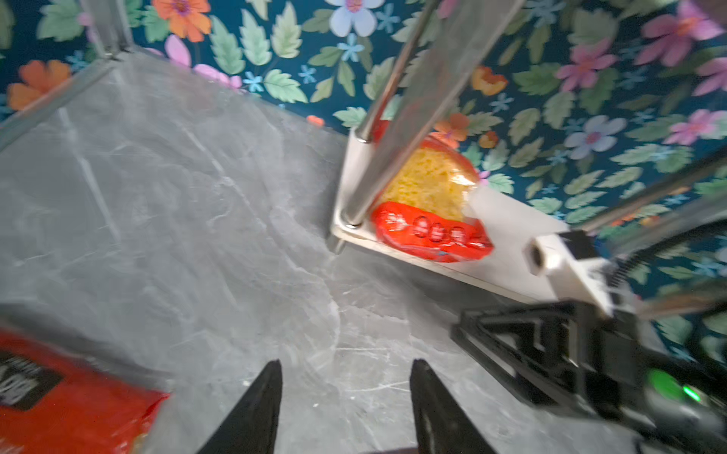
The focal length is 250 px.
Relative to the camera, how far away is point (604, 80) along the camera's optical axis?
417 millimetres

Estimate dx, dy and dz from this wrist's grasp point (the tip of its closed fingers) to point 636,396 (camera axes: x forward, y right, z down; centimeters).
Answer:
(5.3, 16.8, 3.9)

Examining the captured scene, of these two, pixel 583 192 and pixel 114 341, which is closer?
pixel 114 341

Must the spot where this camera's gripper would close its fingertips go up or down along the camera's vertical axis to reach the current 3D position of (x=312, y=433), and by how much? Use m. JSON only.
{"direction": "down", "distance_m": 0.128}

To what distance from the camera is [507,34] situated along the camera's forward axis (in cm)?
38.5

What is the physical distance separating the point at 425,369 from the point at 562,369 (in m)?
0.15

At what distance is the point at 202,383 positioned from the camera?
0.745 feet

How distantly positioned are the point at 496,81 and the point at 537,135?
0.483 feet

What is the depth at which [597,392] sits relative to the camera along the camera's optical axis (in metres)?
0.15

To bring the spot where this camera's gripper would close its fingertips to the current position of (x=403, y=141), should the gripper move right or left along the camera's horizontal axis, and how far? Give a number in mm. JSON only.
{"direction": "right", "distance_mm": 45}

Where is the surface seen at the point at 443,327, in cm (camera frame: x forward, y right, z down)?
(35.3, 13.1, 12.7)

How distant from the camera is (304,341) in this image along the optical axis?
0.908 ft

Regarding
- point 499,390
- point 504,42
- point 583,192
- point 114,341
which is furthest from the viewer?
point 583,192

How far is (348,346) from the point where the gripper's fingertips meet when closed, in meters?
0.21

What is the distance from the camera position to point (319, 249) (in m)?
0.34

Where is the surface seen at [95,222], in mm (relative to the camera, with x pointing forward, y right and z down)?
(262, -261, -8)

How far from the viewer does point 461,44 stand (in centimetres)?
15.6

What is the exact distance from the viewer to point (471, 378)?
0.33m

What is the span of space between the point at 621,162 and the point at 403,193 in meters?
0.56

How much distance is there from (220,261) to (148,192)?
0.12 m

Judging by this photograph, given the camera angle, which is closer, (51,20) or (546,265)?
(546,265)

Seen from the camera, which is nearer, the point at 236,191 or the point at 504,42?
the point at 236,191

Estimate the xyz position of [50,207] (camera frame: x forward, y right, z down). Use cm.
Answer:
(25.3, -29.9, -2.2)

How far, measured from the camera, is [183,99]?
0.39 m

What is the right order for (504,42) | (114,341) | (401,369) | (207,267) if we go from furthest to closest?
(504,42), (401,369), (207,267), (114,341)

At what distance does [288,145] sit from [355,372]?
0.33 metres

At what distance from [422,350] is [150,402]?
0.913ft
